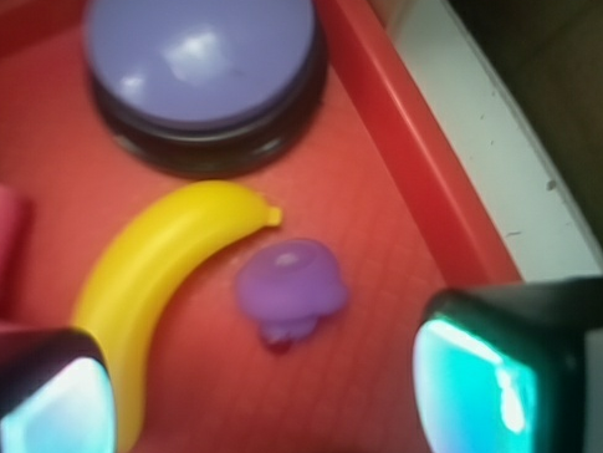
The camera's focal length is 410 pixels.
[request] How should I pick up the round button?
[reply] Grip it by the sides of its black base so you don't press the top.
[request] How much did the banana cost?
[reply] I can't tell its price from the photo.
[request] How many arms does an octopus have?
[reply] An octopus has eight arms.
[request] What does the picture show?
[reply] A red tray holds a yellow banana, a small purple rubbery-looking toy and a round purple-topped button with a black base, with gripper fingertips at the bottom edges.
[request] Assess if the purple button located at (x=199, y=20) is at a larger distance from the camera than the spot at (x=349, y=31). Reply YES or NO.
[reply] NO
